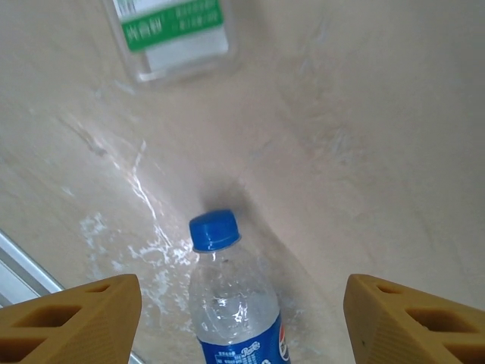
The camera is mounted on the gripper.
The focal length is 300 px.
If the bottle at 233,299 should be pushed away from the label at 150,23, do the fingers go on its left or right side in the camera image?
left
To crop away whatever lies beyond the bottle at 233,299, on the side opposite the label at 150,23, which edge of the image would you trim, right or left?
right
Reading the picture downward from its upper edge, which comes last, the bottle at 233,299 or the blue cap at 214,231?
the bottle
